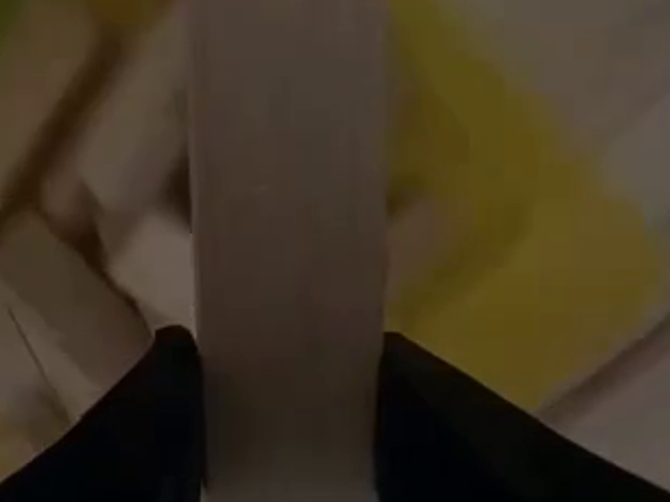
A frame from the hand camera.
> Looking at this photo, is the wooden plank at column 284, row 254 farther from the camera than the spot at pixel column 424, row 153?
No
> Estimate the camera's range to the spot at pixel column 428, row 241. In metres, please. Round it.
0.22 m
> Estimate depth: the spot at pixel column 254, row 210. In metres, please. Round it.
0.09 m
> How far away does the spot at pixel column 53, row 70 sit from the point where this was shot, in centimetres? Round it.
20 cm
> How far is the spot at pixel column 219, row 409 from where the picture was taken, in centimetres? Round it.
10 cm
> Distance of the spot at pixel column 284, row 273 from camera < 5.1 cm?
No
